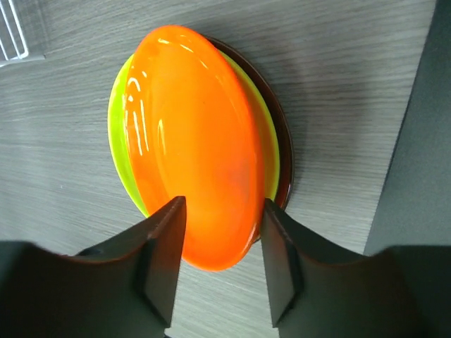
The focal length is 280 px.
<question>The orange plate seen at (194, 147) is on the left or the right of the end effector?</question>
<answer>left</answer>
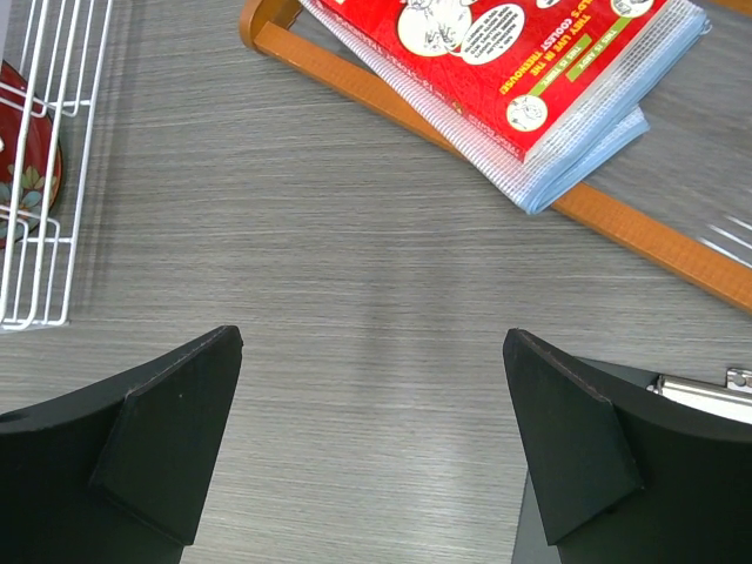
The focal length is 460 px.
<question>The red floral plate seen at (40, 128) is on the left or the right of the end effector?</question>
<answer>left</answer>
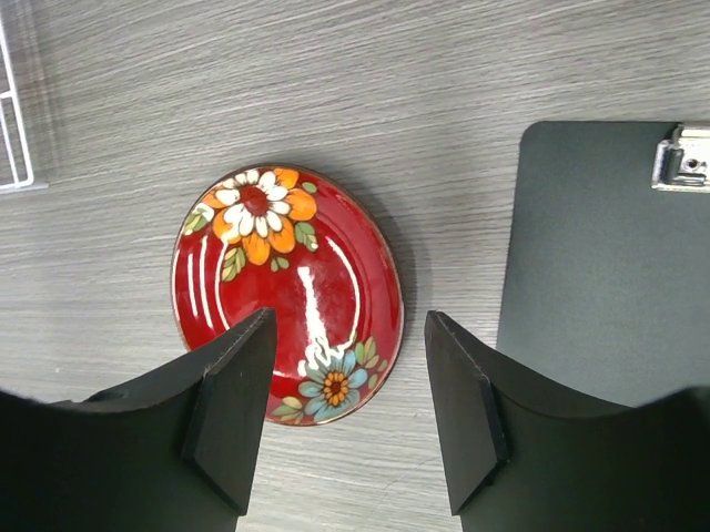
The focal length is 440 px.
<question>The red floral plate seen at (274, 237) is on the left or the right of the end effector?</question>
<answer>left</answer>
